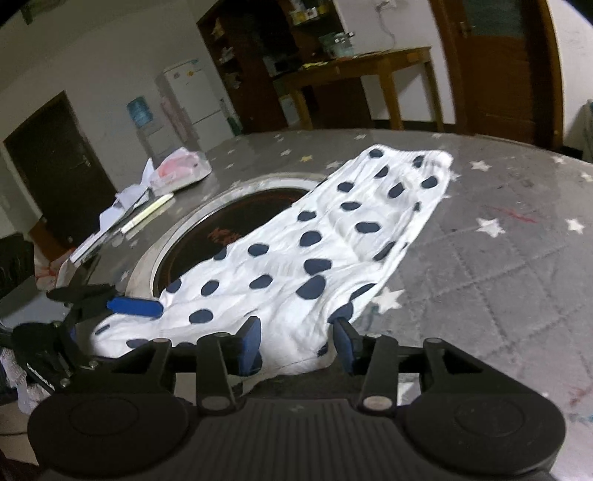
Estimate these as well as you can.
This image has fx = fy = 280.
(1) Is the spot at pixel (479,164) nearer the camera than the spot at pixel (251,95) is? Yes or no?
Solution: yes
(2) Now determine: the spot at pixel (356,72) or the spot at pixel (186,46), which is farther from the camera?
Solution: spot at pixel (186,46)
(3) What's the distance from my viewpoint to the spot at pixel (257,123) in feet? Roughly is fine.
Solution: 12
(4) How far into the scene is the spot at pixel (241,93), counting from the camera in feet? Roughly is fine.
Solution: 11
